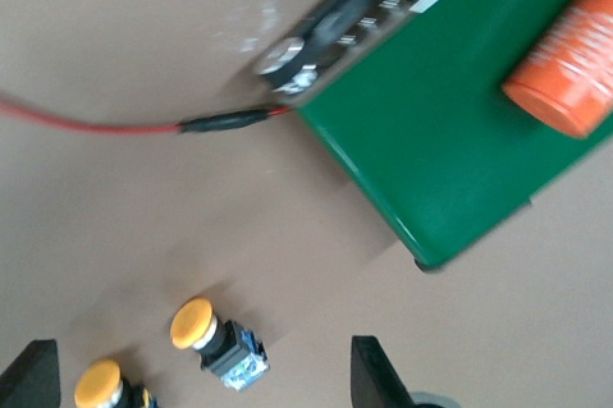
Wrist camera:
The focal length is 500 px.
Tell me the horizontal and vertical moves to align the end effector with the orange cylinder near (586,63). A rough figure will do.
19 cm right; 10 cm up.
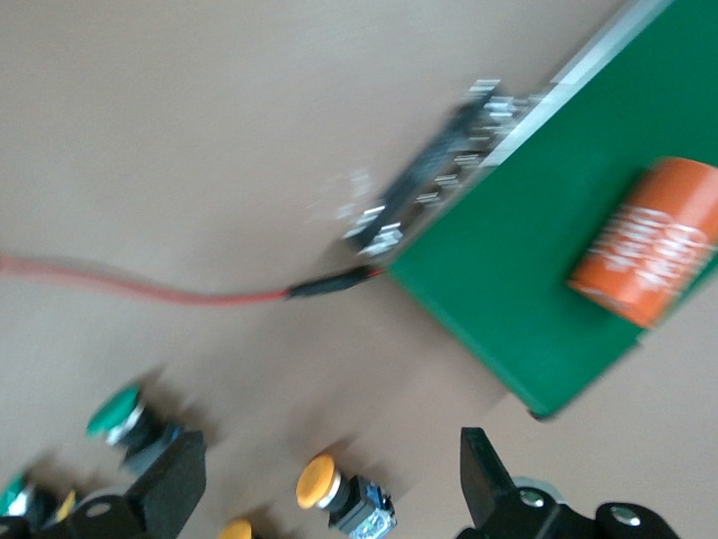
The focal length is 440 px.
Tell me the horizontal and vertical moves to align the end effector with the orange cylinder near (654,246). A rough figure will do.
16 cm right; 7 cm up.
